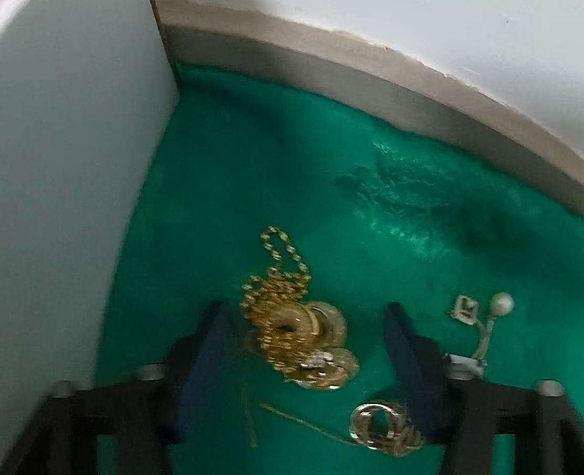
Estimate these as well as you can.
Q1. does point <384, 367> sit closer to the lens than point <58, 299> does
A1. no

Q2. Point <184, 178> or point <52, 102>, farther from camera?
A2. point <184, 178>

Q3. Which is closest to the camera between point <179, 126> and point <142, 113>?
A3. point <142, 113>

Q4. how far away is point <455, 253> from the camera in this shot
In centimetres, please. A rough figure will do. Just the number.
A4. 13

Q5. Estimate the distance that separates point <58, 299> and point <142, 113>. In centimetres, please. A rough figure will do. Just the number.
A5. 8

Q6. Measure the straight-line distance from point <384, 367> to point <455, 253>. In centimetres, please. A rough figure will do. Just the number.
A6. 6

